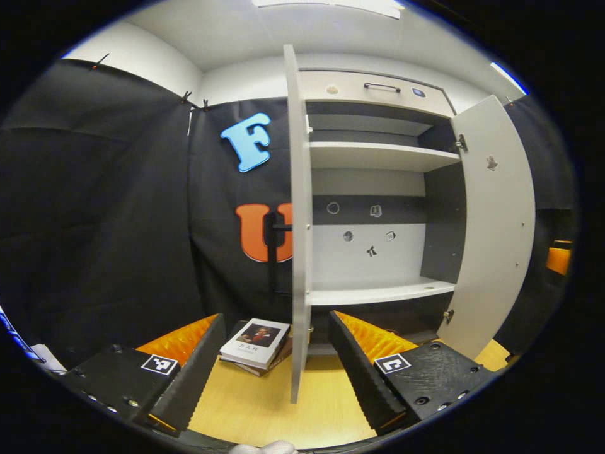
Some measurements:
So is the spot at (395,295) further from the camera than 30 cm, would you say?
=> yep
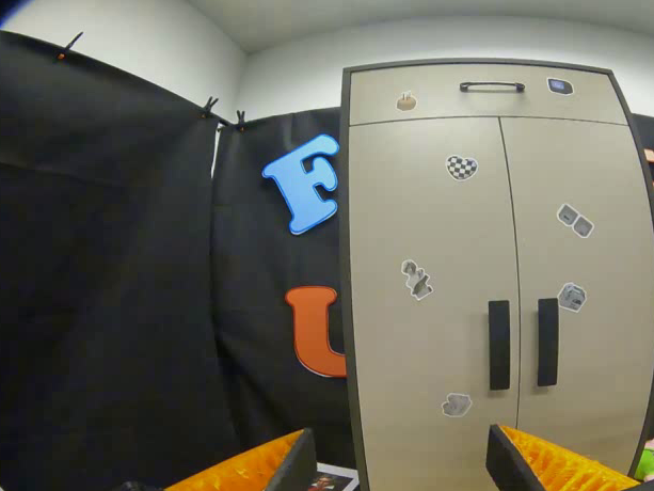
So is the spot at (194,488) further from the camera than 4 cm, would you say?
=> yep
